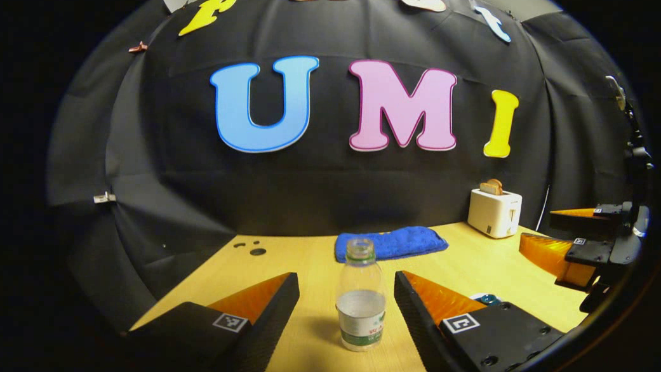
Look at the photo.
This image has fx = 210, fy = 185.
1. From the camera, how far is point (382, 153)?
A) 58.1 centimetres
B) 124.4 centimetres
A
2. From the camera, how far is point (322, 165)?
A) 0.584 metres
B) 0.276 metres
A
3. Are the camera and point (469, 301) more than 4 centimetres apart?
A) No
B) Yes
B
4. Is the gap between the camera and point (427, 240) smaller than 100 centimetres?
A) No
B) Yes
B
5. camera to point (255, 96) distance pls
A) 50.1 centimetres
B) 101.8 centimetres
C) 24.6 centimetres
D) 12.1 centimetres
A
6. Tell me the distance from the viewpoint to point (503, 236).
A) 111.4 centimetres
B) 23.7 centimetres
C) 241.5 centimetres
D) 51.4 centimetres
D
